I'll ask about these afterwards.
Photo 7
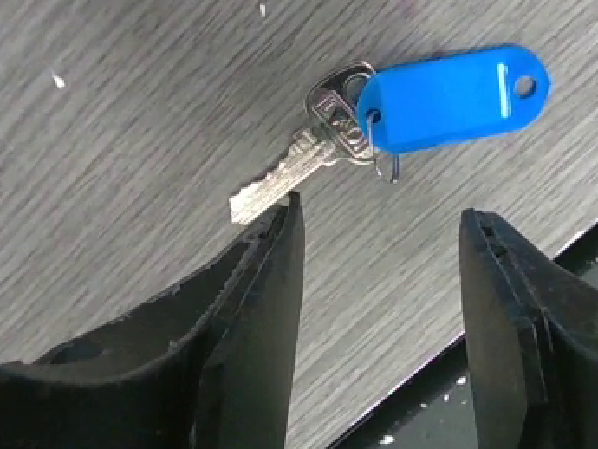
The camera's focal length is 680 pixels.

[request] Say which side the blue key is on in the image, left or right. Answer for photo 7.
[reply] Right
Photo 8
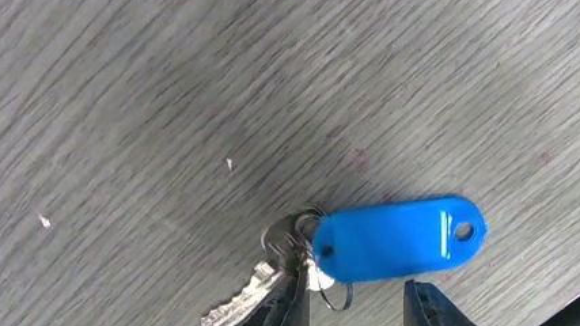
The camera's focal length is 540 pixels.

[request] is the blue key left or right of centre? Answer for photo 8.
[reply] Right
